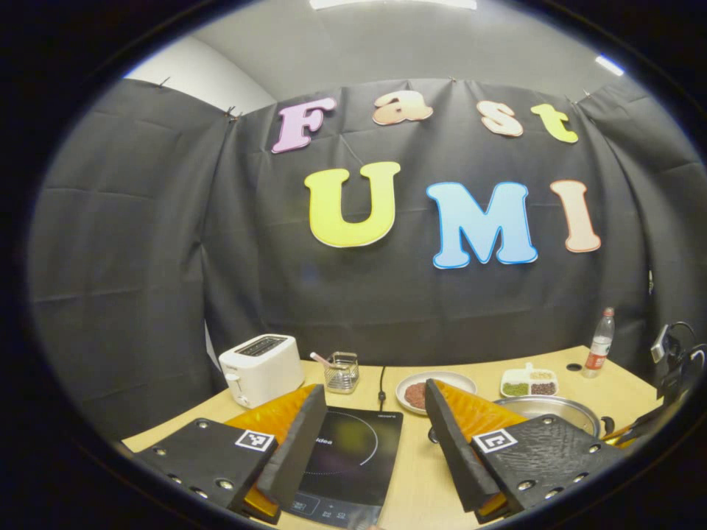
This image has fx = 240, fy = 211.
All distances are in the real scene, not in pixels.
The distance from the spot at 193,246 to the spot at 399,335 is 93.6 centimetres.
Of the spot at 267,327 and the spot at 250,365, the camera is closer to the spot at 250,365.
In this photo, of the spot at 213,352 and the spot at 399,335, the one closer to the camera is the spot at 399,335.
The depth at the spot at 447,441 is 7.3 centimetres.
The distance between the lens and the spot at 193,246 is 84.9 centimetres.
